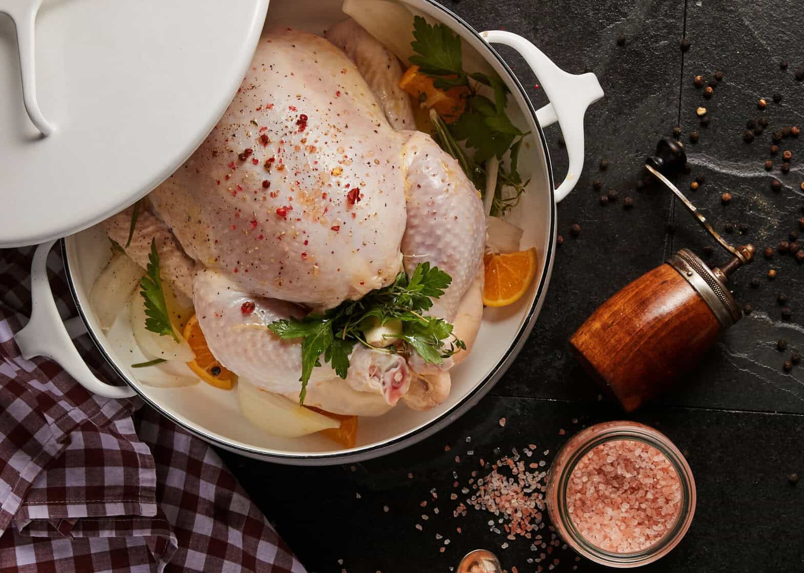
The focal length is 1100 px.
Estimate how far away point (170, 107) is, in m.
0.500
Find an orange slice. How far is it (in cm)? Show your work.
Location: (206, 357)
Endpoints: (186, 324), (224, 389)
Apparent size = √((224 - 186)² + (389 - 324)²) = 75 px
True size ≈ 4.5 cm
Depth = focal length · true size / apparent size = 1100 · 4.5 / 75 = 66.0 cm
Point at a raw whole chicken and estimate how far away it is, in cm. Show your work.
Location: (314, 216)
Endpoints: (292, 29), (337, 412)
Apparent size = √((337 - 292)² + (412 - 29)²) = 386 px
True size ≈ 20.3 cm
Depth = focal length · true size / apparent size = 1100 · 20.3 / 386 = 57.8 cm
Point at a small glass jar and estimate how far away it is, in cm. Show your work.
Location: (568, 468)
Endpoints: (557, 455), (685, 532)
Apparent size = √((685 - 557)² + (532 - 455)²) = 149 px
True size ≈ 8.9 cm
Depth = focal length · true size / apparent size = 1100 · 8.9 / 149 = 65.7 cm
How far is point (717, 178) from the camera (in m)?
0.679
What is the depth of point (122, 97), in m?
0.500
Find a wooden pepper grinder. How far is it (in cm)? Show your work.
Location: (661, 312)
Endpoints: (622, 403), (682, 146)
Apparent size = √((682 - 622)² + (403 - 146)²) = 264 px
True size ≈ 15.4 cm
Depth = focal length · true size / apparent size = 1100 · 15.4 / 264 = 64.2 cm
